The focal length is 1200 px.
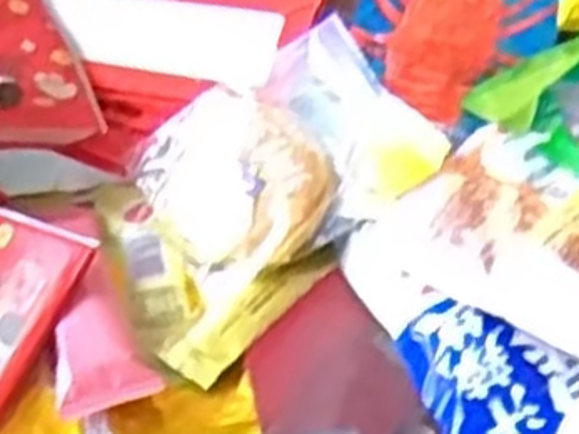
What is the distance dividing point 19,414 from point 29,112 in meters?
0.14

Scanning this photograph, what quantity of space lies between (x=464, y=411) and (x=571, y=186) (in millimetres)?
104

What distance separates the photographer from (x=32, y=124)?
53.0 cm

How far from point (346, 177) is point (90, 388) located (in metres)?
0.14

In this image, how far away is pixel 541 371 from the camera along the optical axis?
1.511 ft

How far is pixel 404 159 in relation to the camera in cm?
51.5

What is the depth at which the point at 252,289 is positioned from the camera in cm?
49.7

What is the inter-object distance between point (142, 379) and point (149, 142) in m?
0.14

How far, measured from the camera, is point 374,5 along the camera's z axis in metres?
0.59

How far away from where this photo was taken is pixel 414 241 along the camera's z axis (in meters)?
0.49

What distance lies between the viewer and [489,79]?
54.6cm

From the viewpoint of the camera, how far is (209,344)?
486 mm

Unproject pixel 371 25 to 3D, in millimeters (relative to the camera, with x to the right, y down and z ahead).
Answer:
(40, -95, 589)

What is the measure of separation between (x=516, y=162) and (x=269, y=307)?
12.0cm

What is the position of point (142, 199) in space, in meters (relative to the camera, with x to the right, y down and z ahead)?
(-0.067, -0.008, 0.546)

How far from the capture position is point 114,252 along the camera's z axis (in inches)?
20.65

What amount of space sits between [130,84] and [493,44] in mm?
173

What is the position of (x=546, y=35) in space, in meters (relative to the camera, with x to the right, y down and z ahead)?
(0.125, -0.088, 0.581)
